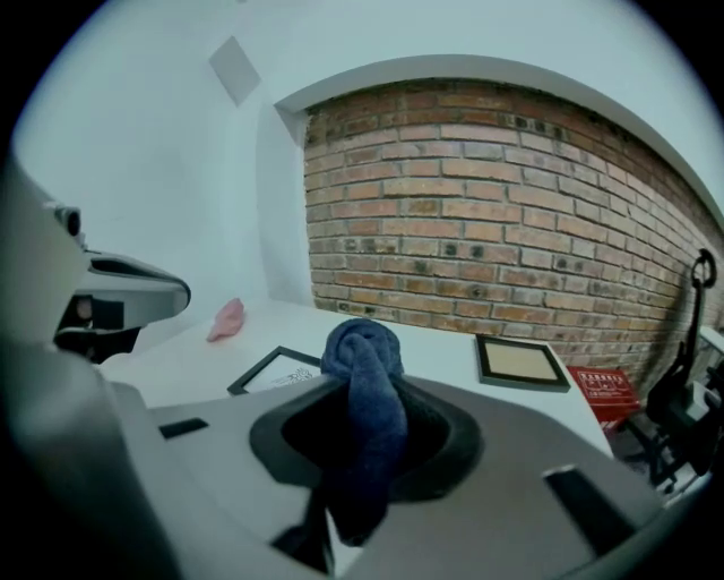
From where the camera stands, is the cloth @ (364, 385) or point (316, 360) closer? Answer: the cloth @ (364, 385)
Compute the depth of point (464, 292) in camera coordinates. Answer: ~19.3 inches
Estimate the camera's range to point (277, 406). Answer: ~2.2 inches
